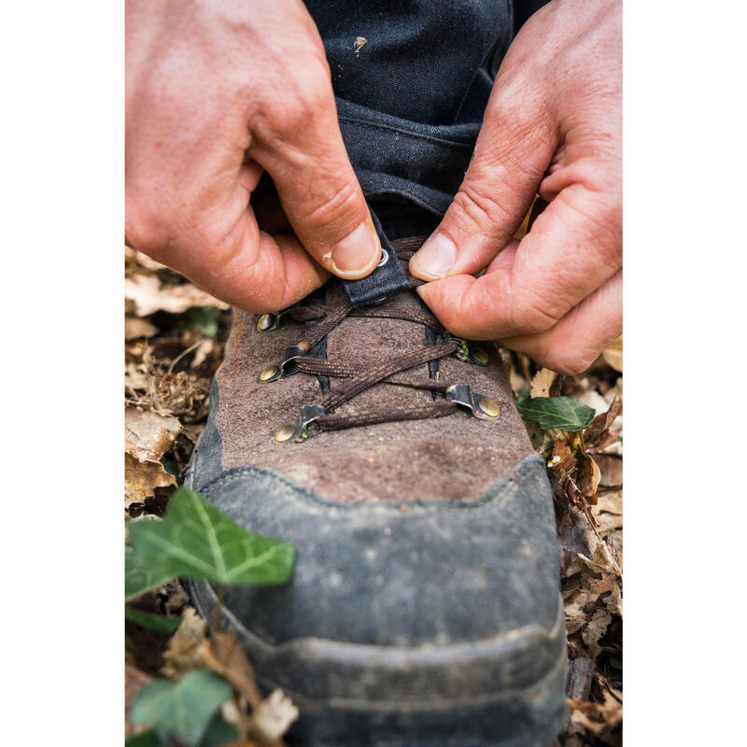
Operator: What distance separates the green leaf near (209, 545) from the camera? (Unit: centimeters) Round it. Write numbers in words.
Robot: twenty-six centimetres
